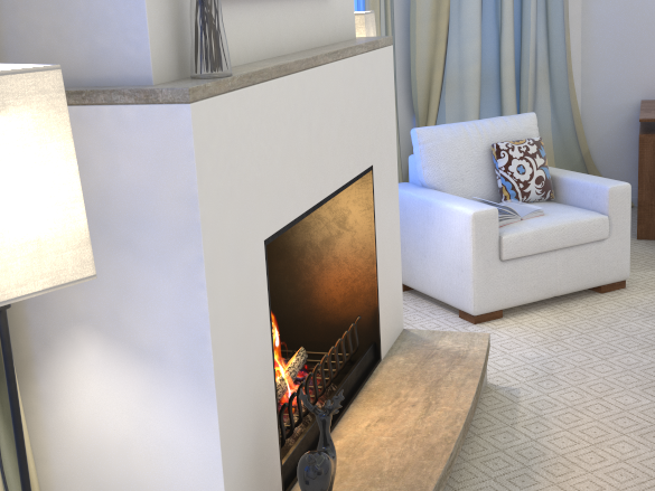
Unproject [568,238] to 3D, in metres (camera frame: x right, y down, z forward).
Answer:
(0.95, -0.03, 3.90)

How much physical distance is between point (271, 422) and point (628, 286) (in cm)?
244

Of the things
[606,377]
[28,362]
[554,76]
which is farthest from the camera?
[554,76]

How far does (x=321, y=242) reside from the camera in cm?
299

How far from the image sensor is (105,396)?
1.96m

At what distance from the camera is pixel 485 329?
148 inches

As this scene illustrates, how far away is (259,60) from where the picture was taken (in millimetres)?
2287

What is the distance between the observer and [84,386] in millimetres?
1965

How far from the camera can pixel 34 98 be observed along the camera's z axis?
139 centimetres

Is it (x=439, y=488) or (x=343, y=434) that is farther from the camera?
(x=343, y=434)

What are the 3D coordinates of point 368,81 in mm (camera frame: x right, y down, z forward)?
(118, -470, 2822)

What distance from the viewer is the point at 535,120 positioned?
4357 mm

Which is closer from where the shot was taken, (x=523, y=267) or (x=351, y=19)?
(x=351, y=19)

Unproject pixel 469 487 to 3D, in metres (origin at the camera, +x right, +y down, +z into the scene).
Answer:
(0.37, 0.63, 2.60)

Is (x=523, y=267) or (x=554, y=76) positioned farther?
(x=554, y=76)

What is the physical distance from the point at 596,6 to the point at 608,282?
1968 millimetres

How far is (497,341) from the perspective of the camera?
3621 millimetres

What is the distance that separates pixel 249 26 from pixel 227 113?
16.6 inches

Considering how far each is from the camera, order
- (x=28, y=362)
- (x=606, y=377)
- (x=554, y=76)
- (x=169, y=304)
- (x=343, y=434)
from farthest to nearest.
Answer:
1. (x=554, y=76)
2. (x=606, y=377)
3. (x=343, y=434)
4. (x=28, y=362)
5. (x=169, y=304)

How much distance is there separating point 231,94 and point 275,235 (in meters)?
0.37

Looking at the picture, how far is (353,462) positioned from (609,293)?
204 cm

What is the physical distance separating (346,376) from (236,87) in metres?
1.10

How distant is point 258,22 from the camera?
2.29 meters
